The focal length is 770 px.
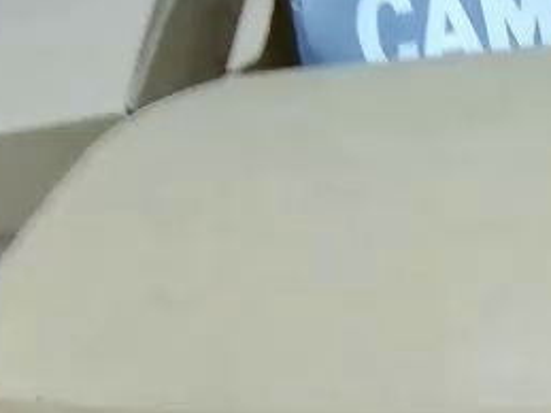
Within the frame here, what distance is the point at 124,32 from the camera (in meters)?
0.325

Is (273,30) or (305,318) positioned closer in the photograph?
(305,318)

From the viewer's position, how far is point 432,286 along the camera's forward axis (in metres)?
0.114

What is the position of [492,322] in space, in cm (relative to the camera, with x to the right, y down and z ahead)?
(3.0, 1.6, 10.4)

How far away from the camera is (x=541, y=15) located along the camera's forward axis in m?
0.279

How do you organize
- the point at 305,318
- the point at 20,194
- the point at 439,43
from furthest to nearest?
1. the point at 20,194
2. the point at 439,43
3. the point at 305,318

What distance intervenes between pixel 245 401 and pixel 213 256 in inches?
1.67

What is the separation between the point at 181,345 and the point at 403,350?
0.114ft

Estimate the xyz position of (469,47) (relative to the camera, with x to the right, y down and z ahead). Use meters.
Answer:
(0.076, -0.062, 0.290)

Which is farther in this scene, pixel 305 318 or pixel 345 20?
pixel 345 20

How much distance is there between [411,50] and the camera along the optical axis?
294mm

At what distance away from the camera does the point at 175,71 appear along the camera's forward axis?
1.104 feet

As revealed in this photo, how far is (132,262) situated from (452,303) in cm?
6.4

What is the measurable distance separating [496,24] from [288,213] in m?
0.179

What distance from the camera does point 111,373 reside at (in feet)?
0.377

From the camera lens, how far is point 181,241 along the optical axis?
14.7 cm

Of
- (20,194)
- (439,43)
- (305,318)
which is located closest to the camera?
(305,318)

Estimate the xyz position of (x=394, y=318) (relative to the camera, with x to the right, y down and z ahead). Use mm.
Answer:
(17, 16, 110)

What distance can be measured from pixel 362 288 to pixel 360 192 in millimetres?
33

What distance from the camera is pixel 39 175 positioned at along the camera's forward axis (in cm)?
35.1

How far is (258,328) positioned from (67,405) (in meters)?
0.031

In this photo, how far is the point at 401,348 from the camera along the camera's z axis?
0.104 meters

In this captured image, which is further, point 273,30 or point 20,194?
point 20,194
